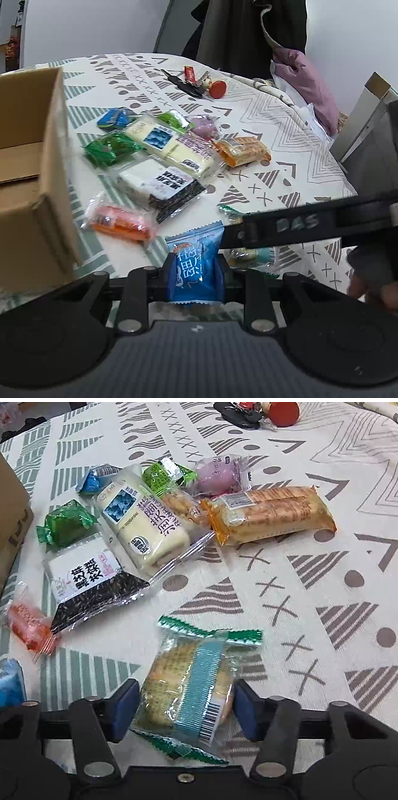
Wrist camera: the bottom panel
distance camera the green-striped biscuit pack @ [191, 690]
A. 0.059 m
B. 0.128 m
B
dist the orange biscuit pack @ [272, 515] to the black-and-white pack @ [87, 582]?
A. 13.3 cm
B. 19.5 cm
A
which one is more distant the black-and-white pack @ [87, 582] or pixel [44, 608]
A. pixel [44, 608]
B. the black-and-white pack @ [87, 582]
A
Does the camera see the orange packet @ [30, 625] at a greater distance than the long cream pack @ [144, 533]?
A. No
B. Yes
A
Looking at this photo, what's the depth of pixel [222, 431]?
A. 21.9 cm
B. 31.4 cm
B
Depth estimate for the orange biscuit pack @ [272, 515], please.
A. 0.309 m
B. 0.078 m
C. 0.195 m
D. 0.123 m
C
